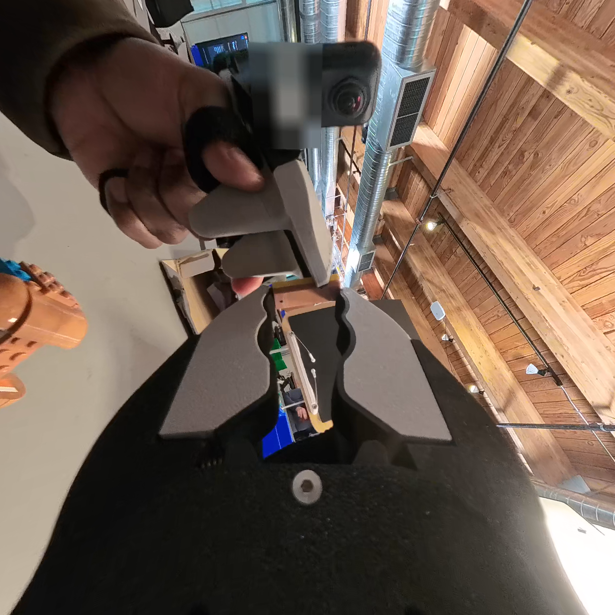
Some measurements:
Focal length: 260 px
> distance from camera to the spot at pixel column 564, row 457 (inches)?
113.3
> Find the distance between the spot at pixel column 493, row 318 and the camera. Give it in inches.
127.9
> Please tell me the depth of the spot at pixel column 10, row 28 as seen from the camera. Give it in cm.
11.8
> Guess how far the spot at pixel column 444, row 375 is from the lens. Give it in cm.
8.0
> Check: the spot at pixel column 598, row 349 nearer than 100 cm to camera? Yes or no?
no
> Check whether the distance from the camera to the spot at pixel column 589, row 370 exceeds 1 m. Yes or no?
yes
